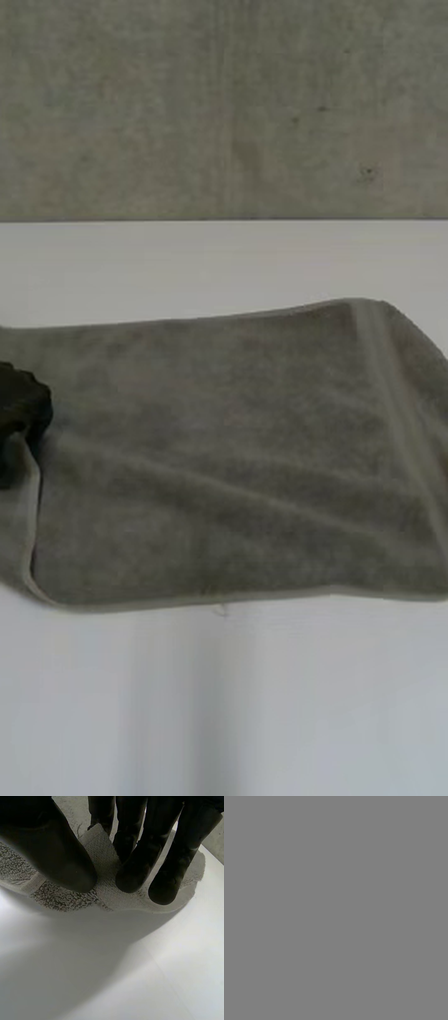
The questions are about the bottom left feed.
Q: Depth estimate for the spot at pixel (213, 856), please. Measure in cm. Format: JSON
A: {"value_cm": 59.6}
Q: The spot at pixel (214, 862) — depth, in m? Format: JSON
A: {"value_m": 0.554}
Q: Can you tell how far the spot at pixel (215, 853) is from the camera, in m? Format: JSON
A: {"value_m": 0.608}
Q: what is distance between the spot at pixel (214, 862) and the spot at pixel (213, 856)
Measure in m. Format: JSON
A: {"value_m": 0.056}
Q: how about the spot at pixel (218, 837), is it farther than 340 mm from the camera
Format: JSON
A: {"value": true}
